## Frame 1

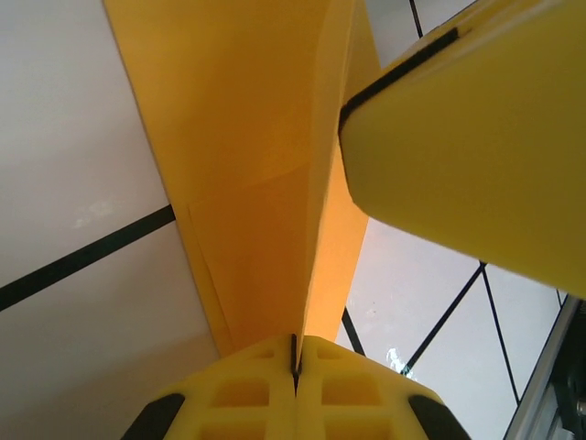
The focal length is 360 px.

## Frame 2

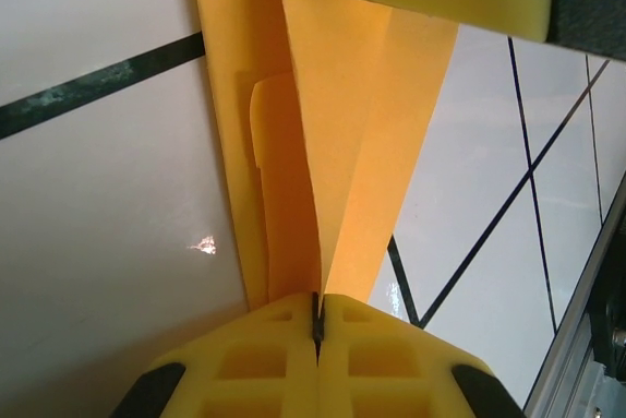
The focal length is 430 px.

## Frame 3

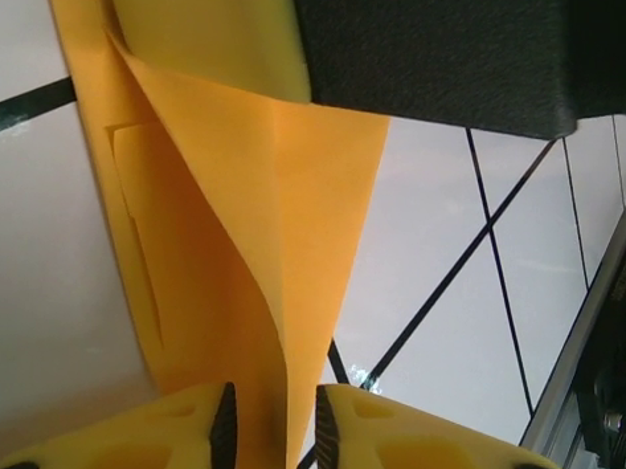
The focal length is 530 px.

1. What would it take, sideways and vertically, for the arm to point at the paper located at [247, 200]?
Left 6mm and up 29mm
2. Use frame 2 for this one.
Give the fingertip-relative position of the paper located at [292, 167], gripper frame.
Left 5mm, up 33mm and forward 7mm
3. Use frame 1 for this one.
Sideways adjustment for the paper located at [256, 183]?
Left 11mm
